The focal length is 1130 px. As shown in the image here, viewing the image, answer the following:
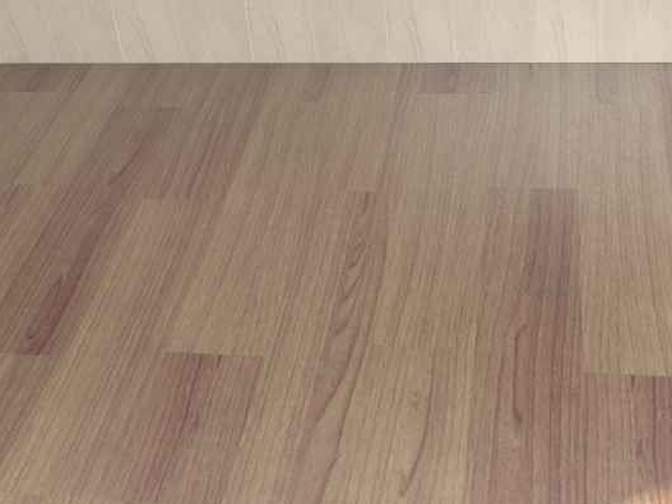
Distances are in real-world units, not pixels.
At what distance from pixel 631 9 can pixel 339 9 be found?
1.97ft

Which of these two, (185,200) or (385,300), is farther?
(185,200)

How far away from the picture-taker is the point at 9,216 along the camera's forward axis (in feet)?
6.93

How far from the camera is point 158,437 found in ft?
5.41

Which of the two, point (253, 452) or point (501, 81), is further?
point (501, 81)

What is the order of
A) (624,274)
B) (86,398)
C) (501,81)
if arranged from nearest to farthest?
(86,398), (624,274), (501,81)

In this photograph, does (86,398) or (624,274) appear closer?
(86,398)

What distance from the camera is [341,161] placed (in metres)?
2.16

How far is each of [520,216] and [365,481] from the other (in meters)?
0.63

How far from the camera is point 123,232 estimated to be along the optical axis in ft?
6.70

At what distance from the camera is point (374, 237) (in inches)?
77.4

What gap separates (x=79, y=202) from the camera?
213 centimetres

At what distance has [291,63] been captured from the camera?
2.48m

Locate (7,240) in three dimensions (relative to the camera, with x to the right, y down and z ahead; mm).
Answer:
(-599, -21, 2055)

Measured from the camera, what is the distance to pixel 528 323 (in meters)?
1.77

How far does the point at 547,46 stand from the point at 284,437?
1.13m

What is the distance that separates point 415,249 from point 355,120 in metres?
0.43

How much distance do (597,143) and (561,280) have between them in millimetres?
404

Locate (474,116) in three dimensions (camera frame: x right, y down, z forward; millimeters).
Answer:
(277, -269, 2240)

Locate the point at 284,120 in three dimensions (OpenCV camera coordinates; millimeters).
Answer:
(-104, -268, 2293)

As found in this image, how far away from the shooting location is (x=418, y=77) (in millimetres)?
2379

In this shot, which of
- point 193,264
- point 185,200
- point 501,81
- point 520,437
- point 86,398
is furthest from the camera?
point 501,81

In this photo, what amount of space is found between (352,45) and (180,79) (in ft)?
1.27
